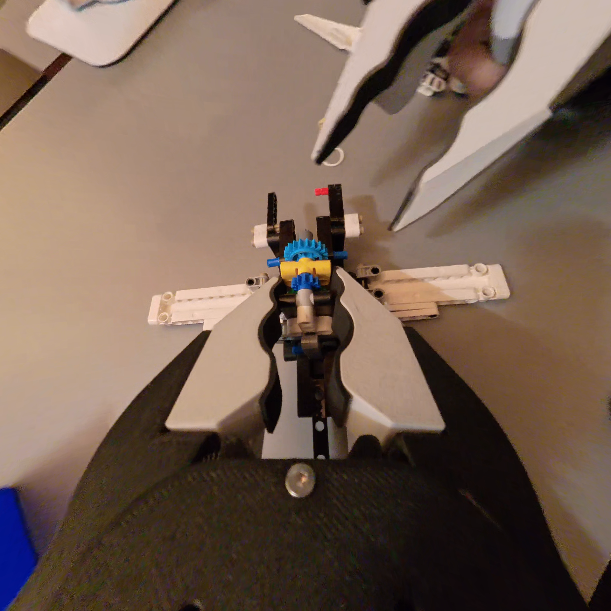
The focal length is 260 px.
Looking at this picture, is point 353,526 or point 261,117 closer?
point 353,526

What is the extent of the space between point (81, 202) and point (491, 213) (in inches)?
13.17

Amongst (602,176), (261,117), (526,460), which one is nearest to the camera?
(526,460)

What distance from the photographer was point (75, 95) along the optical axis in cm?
26.7

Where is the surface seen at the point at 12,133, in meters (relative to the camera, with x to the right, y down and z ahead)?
(-0.305, -0.179, 0.267)

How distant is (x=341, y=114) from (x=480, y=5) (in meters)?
0.093

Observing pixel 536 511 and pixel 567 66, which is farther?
pixel 567 66

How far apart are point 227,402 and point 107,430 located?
0.170m

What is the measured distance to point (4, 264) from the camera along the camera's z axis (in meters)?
0.226

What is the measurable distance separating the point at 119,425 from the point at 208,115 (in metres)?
0.269

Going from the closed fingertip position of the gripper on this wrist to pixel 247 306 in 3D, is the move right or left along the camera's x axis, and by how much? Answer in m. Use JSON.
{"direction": "left", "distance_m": 0.025}

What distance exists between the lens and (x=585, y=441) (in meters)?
0.138

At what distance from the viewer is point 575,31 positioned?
0.085 meters

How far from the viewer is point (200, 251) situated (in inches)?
7.93

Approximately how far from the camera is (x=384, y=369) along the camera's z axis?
79 millimetres

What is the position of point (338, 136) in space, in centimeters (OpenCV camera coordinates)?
(1.7, -8.7, 13.1)

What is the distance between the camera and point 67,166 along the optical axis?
0.800 ft

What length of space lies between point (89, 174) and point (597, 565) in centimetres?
43.7

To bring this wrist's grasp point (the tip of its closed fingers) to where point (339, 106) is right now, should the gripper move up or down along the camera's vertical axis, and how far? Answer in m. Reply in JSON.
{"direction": "up", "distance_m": 0.081}

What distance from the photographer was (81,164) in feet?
0.795

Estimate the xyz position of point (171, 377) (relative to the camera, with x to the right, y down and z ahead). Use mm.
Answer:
(-40, 21, 76)

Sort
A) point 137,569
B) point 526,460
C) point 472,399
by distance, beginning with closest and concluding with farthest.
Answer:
point 137,569
point 472,399
point 526,460

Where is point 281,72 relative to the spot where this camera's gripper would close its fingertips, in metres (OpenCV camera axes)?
(-0.022, -0.198, 0.081)

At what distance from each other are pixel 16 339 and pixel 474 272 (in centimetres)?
34.4

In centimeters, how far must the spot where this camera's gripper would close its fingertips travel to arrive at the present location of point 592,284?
17.4

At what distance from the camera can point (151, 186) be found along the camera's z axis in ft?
0.734

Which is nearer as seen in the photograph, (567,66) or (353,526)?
(353,526)
